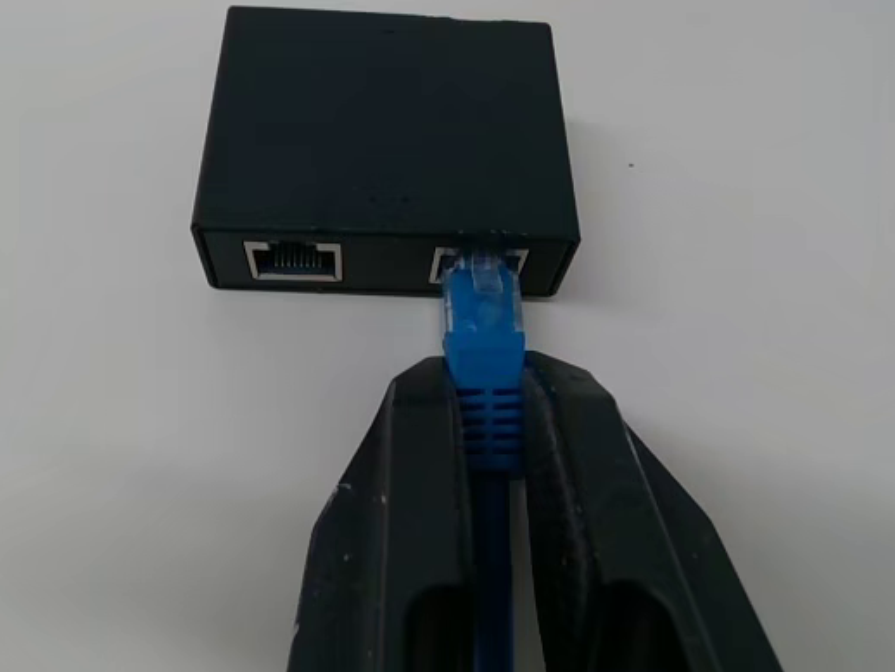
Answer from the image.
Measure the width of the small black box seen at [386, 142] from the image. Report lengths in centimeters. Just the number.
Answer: 5.5
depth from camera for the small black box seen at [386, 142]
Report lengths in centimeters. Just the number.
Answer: 10.3
